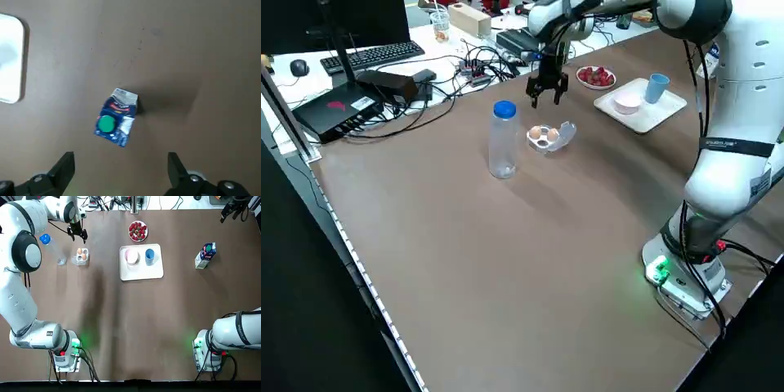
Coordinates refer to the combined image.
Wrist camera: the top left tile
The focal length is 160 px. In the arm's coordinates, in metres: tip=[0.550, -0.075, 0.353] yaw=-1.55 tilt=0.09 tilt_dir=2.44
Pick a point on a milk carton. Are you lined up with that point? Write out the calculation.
Milk carton: pixel (116, 122)
Spot straight below the gripper: (133, 103)
Offset right in the picture ≈ -0.031 m
Offset up in the picture ≈ -0.022 m
Picture right, in the arm's axes = (cos(yaw), sin(yaw)) = (cos(-1.55), sin(-1.55)) = (0.021, -1.000)
Picture up, in the arm's axes = (-sin(yaw), cos(yaw)) = (1.000, 0.021)
Move = offset right × picture right + offset up × picture up = -0.031 × (0.021, -1.000) + (-0.022) × (1.000, 0.021) = (-0.023, 0.031) m
Target = tip + move = (0.550, -0.075) + (-0.023, 0.031) = (0.527, -0.044) m
Distance to move = √((-0.023)² + 0.031²) = 0.039 m
Lined up (within 0.02 m)? 0.039 ≥ 0.02, so no
